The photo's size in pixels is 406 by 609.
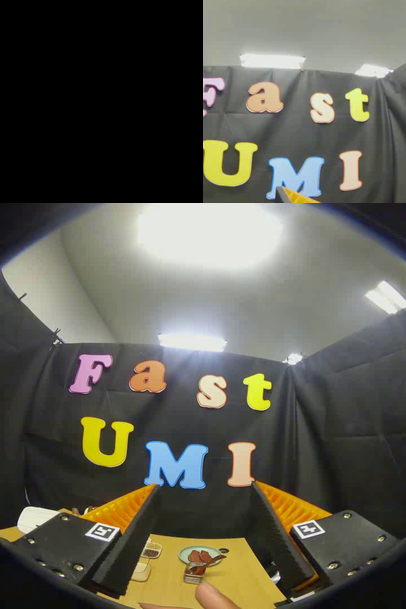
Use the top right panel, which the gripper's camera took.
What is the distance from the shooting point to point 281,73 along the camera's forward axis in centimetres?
126.7

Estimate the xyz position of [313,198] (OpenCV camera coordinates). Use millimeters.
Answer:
(105, 633, 895)

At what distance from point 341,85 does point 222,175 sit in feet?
3.407

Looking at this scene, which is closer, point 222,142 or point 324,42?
point 222,142

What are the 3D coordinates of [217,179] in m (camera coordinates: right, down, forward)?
(-0.490, 0.546, 0.858)

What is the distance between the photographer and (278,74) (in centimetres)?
126.0

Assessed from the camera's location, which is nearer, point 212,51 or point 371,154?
point 371,154

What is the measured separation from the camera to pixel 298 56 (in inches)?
132.09

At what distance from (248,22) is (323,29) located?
50.84 inches

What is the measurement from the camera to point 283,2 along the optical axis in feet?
7.425

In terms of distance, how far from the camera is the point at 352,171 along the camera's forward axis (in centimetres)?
98.2

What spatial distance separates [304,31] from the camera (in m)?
2.867

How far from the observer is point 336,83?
4.051 feet

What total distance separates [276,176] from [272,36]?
2.769 meters

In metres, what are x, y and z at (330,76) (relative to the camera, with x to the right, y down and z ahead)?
(0.199, -0.207, 1.256)

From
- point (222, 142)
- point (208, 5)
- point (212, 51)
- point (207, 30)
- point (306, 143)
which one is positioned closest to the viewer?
point (222, 142)

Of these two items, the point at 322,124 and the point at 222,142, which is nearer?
the point at 222,142

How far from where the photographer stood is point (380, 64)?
353.5 centimetres

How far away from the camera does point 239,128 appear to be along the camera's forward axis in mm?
1039

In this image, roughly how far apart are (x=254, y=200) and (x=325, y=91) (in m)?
0.937

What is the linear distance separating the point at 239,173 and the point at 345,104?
0.853m

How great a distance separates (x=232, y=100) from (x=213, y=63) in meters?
3.059

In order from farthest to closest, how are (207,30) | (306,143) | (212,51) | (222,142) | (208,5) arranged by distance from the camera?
1. (212,51)
2. (207,30)
3. (208,5)
4. (306,143)
5. (222,142)
